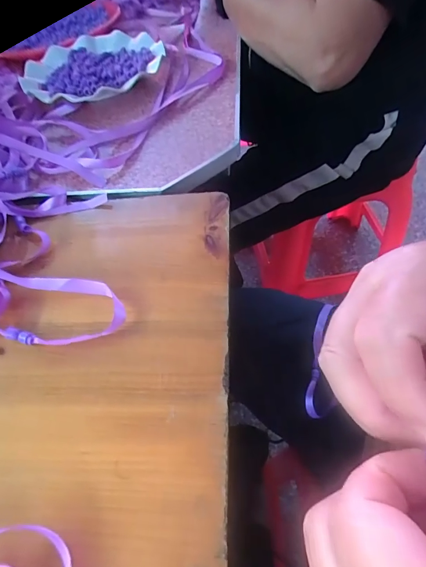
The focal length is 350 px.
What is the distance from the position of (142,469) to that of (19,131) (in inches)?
15.06

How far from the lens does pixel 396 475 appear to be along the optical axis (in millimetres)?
115

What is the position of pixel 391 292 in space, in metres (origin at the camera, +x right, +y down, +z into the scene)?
(0.064, 0.003, 0.126)

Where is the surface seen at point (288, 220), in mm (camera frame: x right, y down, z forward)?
(149, -124, 699)

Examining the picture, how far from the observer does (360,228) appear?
1259 mm

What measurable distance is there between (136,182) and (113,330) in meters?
0.163

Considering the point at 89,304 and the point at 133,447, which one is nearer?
the point at 133,447

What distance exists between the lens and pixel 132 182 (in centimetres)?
33.9

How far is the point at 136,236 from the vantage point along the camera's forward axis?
0.289m

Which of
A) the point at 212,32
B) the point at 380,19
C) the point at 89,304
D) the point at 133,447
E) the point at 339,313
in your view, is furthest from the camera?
the point at 212,32

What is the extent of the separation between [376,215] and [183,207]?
44.82 inches

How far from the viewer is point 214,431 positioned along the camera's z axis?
0.192 m

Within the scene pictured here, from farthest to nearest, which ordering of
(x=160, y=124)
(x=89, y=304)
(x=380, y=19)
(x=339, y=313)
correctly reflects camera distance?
(x=380, y=19) > (x=160, y=124) > (x=89, y=304) > (x=339, y=313)

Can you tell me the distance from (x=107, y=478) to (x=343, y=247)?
3.927ft

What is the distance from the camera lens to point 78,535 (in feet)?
0.563

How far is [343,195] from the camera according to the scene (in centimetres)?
67.2

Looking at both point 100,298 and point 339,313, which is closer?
point 339,313

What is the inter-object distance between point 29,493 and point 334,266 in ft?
3.729

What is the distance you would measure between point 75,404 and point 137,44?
0.511 m

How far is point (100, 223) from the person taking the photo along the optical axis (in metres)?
0.302

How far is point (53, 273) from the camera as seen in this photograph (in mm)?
277

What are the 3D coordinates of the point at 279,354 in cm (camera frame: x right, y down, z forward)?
(8.1, 8.7, 43.2)

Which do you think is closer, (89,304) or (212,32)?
(89,304)
